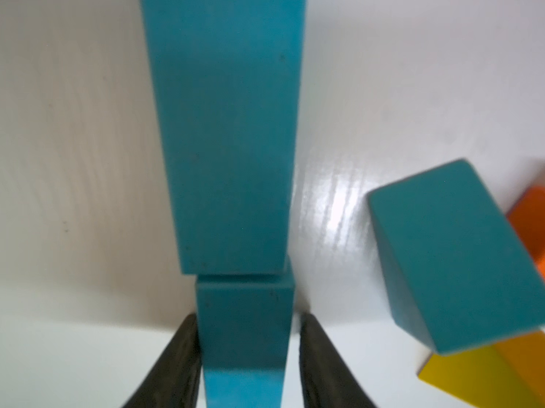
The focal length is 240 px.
Needed: the hand-frame displacement taking the fingertips to the teal wedge at (462, 258).
Answer: right by 5.6 cm, then up by 4.3 cm, then back by 1.2 cm
Compute the distance from the fingertips to the teal bar at (242, 330).
Answer: 2.1 cm
